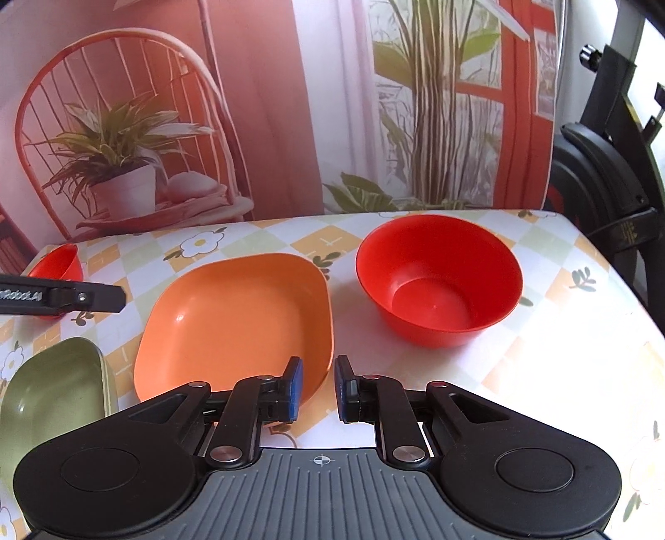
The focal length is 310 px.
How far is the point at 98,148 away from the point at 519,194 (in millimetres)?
714

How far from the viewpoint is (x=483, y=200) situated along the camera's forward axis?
45.9 cm

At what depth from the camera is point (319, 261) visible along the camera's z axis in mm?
297

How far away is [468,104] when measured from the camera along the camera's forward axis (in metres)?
0.35

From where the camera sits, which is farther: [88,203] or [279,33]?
[88,203]

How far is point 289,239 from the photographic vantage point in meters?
0.33

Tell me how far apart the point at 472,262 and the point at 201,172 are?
16.42 inches

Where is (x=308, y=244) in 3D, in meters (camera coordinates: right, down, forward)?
(-0.011, -0.048, 0.321)

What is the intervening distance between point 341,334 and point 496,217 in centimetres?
24.3

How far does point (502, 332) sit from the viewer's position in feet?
0.69

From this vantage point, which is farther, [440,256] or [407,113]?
[407,113]

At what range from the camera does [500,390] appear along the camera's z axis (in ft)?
0.59

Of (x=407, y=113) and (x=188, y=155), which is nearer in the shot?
(x=407, y=113)

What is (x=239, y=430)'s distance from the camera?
6.5 cm

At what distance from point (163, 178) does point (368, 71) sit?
361 millimetres

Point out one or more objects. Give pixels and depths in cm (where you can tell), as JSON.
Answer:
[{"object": "orange square plate", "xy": [237, 320], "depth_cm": 25.2}, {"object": "green plate", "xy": [54, 395]}]

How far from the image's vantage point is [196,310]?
261 mm

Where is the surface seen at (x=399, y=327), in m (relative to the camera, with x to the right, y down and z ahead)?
(0.050, 0.023, 0.190)
